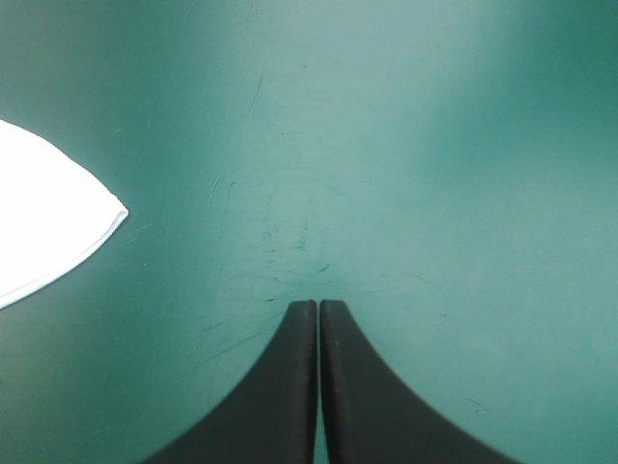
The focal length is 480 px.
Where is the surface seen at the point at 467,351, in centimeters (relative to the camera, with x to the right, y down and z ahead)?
(10.9, 9.7, 32.8)

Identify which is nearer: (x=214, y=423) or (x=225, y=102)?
(x=214, y=423)

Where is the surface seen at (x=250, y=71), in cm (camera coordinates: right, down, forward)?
(-4.4, -10.7, 36.9)

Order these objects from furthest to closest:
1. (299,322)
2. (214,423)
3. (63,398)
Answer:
(63,398) → (299,322) → (214,423)

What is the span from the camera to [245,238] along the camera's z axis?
345 millimetres

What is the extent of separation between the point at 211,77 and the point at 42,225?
16.3cm

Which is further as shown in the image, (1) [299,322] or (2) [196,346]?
(2) [196,346]

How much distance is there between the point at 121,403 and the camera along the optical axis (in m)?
0.324

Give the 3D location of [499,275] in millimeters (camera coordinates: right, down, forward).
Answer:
(135, 47, 337)

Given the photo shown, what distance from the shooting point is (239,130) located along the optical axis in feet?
1.179

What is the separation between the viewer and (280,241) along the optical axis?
0.344 m

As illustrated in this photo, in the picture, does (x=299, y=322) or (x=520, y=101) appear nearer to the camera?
(x=299, y=322)

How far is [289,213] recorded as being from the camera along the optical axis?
0.348 m

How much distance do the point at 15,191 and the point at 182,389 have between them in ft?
0.612

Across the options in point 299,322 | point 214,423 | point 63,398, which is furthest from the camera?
point 63,398

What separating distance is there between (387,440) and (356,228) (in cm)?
28.3

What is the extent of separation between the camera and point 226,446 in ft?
0.205

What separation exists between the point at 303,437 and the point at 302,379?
0.054ft

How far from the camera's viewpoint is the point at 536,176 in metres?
0.351

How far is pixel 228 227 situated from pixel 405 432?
11.40 inches

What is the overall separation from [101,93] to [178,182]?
0.303ft

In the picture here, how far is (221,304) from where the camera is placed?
13.21 inches

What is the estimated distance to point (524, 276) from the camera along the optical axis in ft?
1.106
